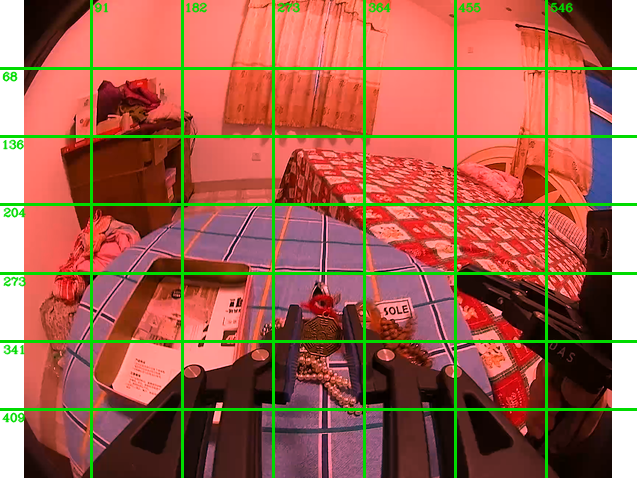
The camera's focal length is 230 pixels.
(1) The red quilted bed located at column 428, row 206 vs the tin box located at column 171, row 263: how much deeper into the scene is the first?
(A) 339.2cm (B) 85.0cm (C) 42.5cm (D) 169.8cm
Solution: C
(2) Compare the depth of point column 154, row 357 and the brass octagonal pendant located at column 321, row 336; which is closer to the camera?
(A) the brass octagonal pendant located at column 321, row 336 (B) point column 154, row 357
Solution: A
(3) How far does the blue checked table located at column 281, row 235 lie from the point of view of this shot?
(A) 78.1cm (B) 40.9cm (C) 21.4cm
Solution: B
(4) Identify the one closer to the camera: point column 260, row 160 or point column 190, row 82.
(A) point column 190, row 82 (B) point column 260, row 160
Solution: A
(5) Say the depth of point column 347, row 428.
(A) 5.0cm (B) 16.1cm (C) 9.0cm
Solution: B
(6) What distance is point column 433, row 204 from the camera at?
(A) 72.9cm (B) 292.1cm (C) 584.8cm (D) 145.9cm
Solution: A
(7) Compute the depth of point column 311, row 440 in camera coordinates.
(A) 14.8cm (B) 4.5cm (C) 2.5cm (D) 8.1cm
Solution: A
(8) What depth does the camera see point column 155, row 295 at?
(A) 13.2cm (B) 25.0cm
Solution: B
